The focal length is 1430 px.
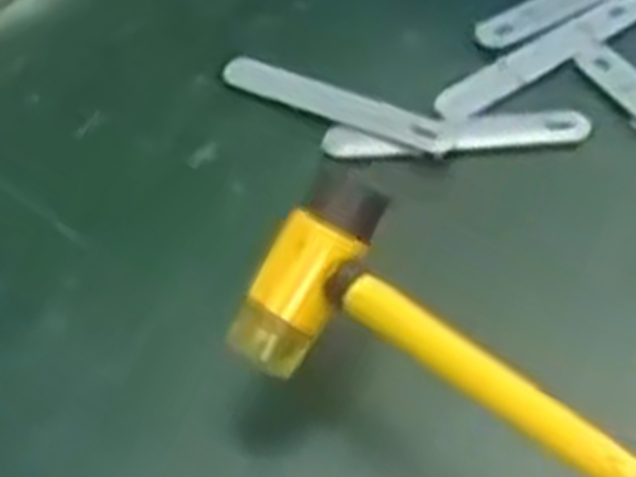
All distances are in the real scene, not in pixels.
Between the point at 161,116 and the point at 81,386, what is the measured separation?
0.411 feet

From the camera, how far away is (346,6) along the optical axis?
57.8 cm

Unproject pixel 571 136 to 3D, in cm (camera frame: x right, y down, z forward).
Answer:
(9.1, -3.7, 52.4)

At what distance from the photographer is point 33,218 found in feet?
1.669

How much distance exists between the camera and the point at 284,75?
1.793 ft

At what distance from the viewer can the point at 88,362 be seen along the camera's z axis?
463 millimetres

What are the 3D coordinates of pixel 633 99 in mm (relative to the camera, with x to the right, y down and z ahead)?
(114, -51, 530)

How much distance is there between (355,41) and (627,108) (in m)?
0.108

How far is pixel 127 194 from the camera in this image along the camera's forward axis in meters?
0.512

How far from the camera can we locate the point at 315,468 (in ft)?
1.466

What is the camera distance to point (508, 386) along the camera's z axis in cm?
39.8

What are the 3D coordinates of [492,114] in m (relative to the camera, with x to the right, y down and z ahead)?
(0.064, -0.046, 0.532)

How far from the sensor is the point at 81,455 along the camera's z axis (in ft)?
1.455

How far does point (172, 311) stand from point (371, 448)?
8.1cm

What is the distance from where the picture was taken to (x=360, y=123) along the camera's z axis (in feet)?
1.726

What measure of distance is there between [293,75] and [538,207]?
10.6cm

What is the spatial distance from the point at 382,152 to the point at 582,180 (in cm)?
7.0
